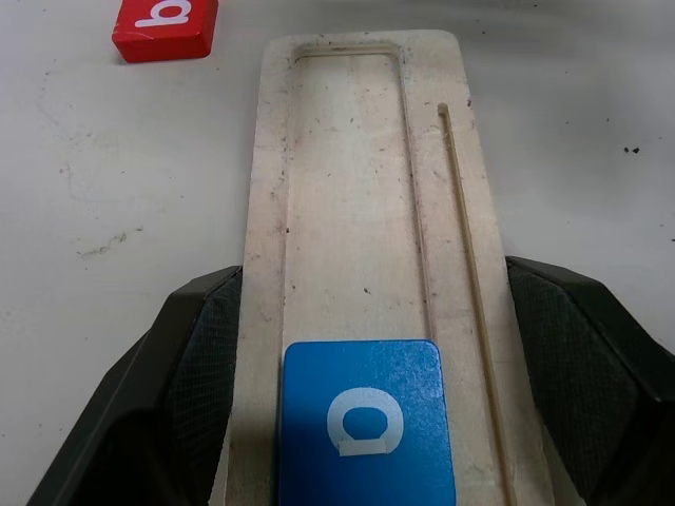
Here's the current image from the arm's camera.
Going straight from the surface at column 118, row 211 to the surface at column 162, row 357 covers 6.5 cm.
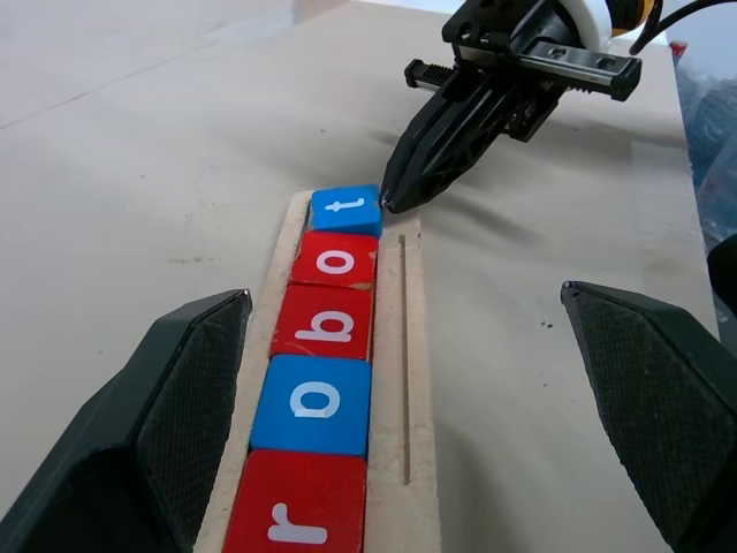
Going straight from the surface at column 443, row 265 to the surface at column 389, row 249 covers 2.4 cm.
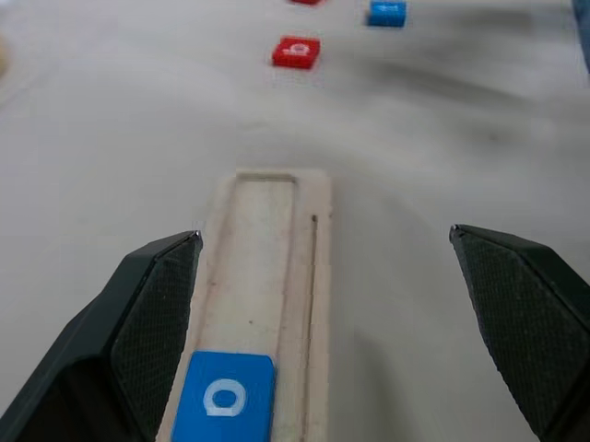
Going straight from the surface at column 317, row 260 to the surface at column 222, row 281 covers 4.5 cm.
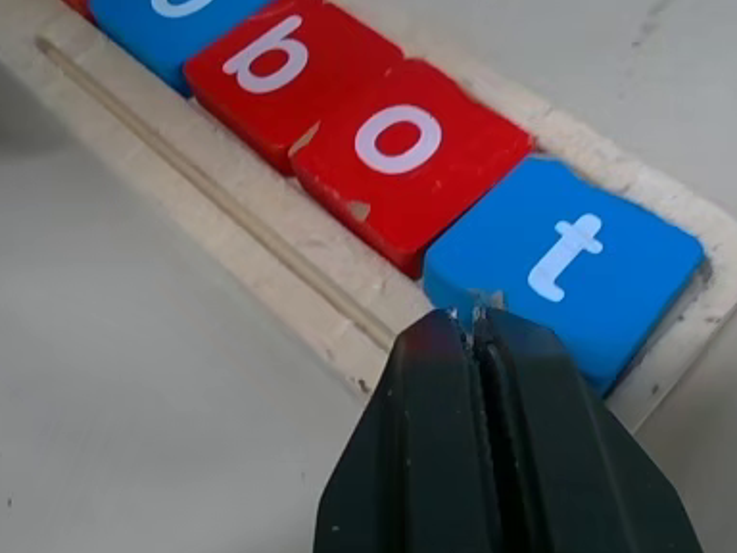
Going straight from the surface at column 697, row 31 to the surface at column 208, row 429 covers 11.7 cm.
